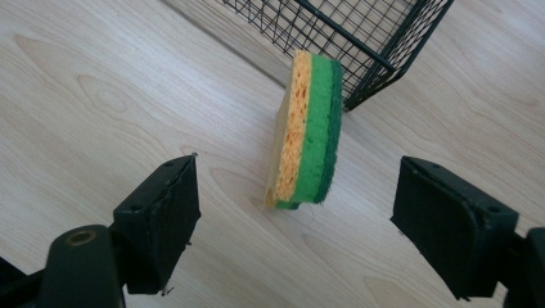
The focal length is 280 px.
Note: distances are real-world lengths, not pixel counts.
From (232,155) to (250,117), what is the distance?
3.5 centimetres

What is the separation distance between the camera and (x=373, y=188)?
23.1 cm

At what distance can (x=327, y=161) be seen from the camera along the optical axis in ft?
0.412

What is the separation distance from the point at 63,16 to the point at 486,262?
11.80 inches

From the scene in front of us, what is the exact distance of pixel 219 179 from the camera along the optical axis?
0.719 ft

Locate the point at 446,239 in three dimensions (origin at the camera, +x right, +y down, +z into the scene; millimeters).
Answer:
(46, 23, 74)

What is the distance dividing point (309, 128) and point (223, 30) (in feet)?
0.508

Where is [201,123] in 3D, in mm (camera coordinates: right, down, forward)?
(-56, -24, 223)

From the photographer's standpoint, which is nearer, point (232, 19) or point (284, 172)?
point (284, 172)

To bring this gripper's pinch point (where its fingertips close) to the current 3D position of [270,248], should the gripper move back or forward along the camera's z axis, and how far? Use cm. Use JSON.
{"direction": "forward", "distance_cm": 10.4}

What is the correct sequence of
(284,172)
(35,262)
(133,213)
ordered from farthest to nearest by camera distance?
(35,262) → (284,172) → (133,213)

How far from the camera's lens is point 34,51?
0.708 feet

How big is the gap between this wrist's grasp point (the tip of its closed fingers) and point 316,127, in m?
0.025

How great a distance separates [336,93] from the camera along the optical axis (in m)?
0.132

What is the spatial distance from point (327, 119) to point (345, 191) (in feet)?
0.383

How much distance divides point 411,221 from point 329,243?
0.462ft

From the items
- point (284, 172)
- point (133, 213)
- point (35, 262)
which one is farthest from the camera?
point (35, 262)

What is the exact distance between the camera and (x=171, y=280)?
206 millimetres

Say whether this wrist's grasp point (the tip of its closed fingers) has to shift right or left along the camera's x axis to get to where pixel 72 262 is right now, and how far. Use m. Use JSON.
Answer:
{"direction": "left", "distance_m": 0.048}

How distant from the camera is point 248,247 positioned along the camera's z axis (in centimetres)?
21.5

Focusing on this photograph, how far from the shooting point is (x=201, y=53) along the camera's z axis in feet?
0.755

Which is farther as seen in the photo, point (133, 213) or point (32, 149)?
point (32, 149)

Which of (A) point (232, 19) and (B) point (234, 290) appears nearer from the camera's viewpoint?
(B) point (234, 290)

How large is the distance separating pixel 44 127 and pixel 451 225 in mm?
262

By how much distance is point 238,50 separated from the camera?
0.766 ft

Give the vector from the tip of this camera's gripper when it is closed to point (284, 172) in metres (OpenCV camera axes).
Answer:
(-0.003, 0.002, 0.012)

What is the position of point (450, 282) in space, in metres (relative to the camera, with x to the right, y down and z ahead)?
(0.047, 0.034, 0.072)
